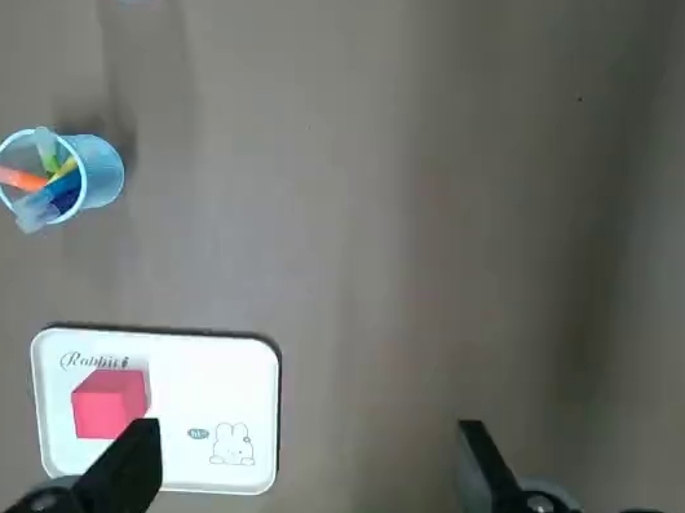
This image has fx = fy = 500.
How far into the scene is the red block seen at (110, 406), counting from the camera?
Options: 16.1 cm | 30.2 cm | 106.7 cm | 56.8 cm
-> 56.8 cm
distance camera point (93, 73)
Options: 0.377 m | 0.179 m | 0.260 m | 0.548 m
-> 0.548 m
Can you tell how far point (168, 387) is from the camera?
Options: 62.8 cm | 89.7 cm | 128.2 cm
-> 62.8 cm
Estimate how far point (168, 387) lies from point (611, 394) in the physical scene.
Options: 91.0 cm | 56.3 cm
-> 56.3 cm
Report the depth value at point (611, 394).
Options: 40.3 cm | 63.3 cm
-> 63.3 cm
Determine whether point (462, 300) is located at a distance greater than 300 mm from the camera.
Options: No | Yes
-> Yes
